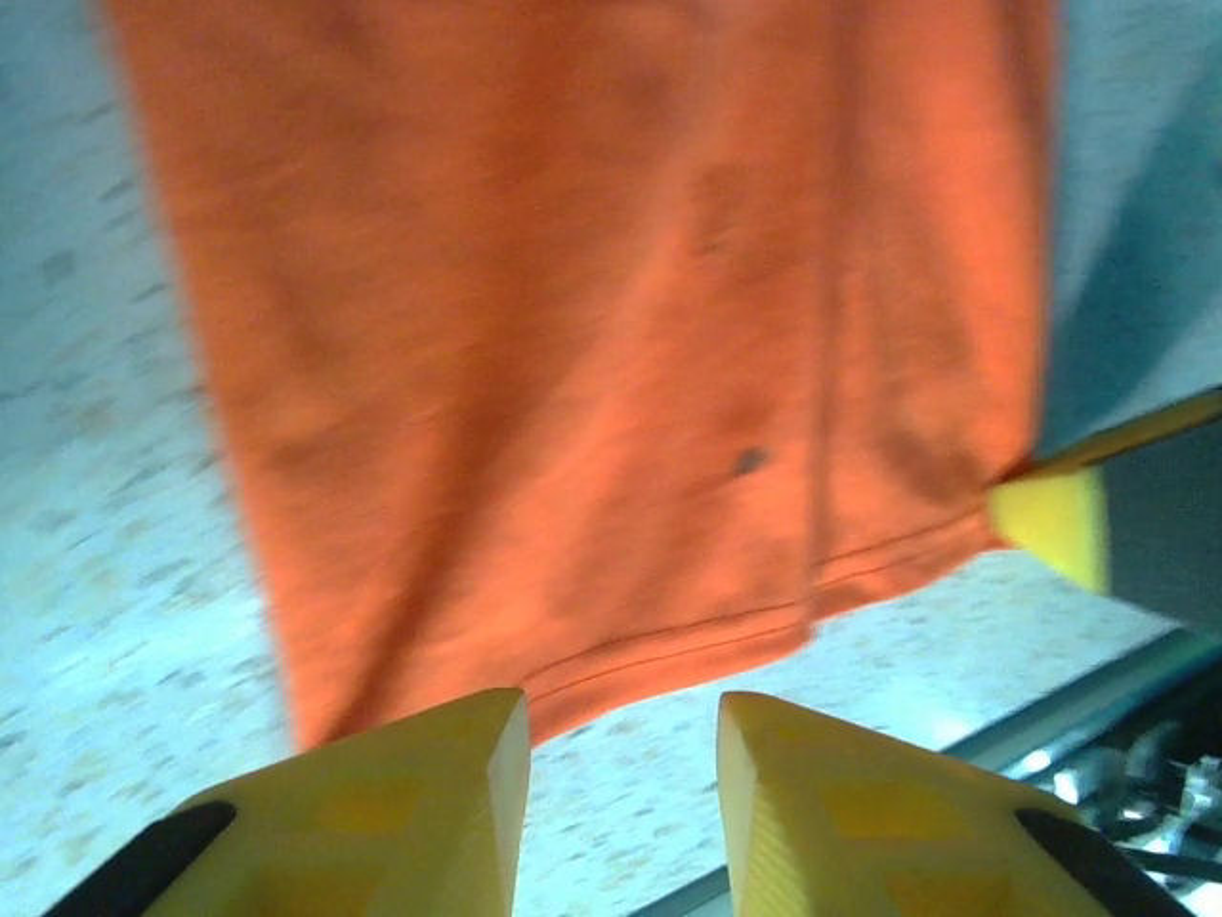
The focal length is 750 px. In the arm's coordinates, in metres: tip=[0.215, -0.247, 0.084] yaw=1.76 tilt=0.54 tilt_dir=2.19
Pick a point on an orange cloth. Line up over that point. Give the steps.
Orange cloth: at (621, 316)
Where the gripper would land: (458, 546)
Gap right in the picture ≈ 0.036 m
Gap up in the picture ≈ 0.046 m
Picture right, in the arm's axes = (cos(yaw), sin(yaw)) = (cos(1.76), sin(1.76)) = (-0.188, 0.982)
Picture up, in the arm's axes = (-sin(yaw), cos(yaw)) = (-0.982, -0.188)
Move = gap right * picture right + gap up * picture up = 0.036 * (-0.188, 0.982) + 0.046 * (-0.982, -0.188) = (-0.052, 0.027) m
Goal = tip + move = (0.215, -0.247) + (-0.052, 0.027) = (0.163, -0.220) m
Distance to move = sqrt((-0.052)^2 + 0.027^2) = 0.059 m
Lined up already (within 0.02 m)? 0.059 >= 0.02, so no
